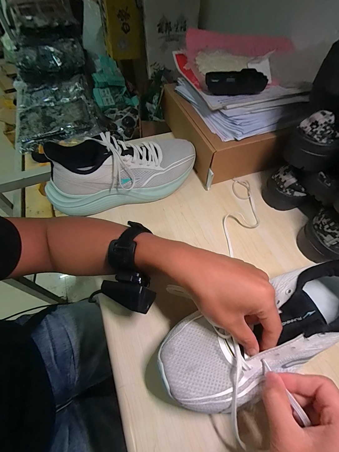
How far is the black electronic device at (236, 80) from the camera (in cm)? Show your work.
Edges: (205, 84), (268, 80)
Real size parallel to the image plane ≈ 12.2 cm
Size in the image = √((268 − 205)² + (84 − 80)²) = 63 px
Focal length ≈ 210 px
Distance from the camera = focal length × real size ÷ size in the image = 210 × 12.2 ÷ 63 = 40.7 cm
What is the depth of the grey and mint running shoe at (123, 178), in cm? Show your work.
Edges: (45, 183), (195, 158)
Real size parallel to the image plane ≈ 27.7 cm
Size in the image = √((195 − 45)² + (183 − 158)²) = 152 px
Distance from the camera = focal length × real size ÷ size in the image = 210 × 27.7 ÷ 152 = 38.3 cm
